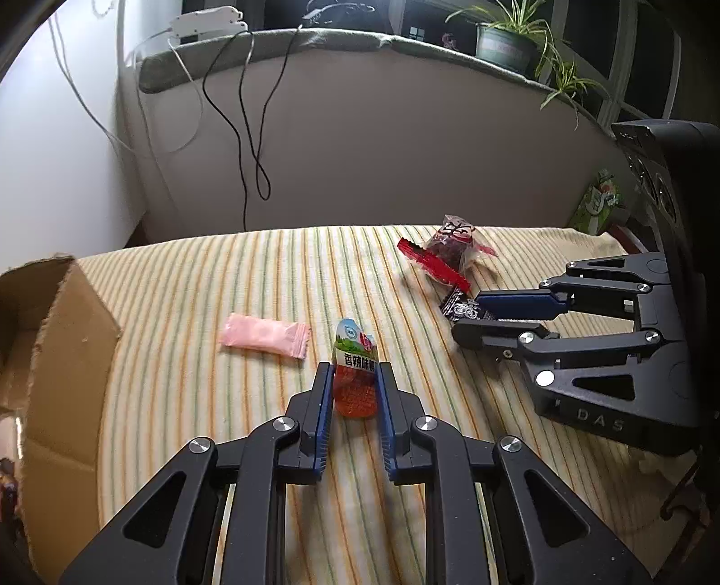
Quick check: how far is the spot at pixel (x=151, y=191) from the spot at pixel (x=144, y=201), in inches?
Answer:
~1.2 inches.
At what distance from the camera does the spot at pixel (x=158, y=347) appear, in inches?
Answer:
~5.2 inches.
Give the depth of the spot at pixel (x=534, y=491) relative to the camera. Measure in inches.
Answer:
~2.0 inches.
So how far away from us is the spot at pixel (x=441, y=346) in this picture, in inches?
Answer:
~6.2 inches.
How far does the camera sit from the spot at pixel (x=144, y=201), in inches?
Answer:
~16.6 inches.
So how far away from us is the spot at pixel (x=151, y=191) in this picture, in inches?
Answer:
~16.3 inches.
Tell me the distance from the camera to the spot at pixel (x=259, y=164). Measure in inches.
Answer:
~17.6 inches.
